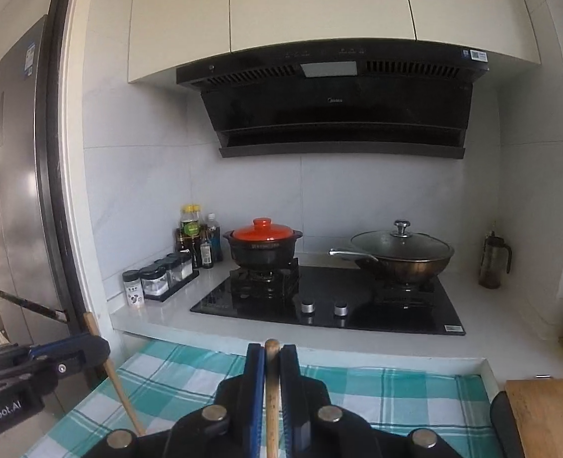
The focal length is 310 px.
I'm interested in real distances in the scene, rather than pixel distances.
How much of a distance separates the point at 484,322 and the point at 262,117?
92.8cm

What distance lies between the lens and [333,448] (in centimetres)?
6.4

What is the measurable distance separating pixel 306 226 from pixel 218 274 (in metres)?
0.385

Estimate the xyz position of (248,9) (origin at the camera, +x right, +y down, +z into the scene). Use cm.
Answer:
(-8.6, -63.3, 70.9)

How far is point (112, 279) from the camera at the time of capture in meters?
0.827

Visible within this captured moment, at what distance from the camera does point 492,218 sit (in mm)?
970

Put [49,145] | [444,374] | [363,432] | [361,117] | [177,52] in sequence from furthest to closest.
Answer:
[361,117], [177,52], [49,145], [444,374], [363,432]

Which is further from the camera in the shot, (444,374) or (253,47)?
(253,47)

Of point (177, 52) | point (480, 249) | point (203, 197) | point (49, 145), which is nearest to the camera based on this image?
point (49, 145)

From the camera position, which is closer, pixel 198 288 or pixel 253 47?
pixel 253 47

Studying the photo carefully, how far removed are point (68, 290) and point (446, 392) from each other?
3.371ft

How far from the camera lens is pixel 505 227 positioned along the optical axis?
0.885m

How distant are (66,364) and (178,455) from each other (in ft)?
0.414

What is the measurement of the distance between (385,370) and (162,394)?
0.492 metres

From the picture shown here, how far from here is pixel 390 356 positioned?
591 mm

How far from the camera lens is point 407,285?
0.806m

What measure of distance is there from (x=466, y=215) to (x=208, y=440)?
3.891 ft

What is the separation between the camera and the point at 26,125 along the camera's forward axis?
69.9 cm

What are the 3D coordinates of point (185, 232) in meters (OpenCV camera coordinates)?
(-0.371, 0.007, 1.147)

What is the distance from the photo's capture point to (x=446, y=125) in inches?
33.58

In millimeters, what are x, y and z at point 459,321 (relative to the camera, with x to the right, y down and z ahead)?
(472, 227, 682)

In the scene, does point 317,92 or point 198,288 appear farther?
point 198,288

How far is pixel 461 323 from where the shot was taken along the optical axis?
681mm
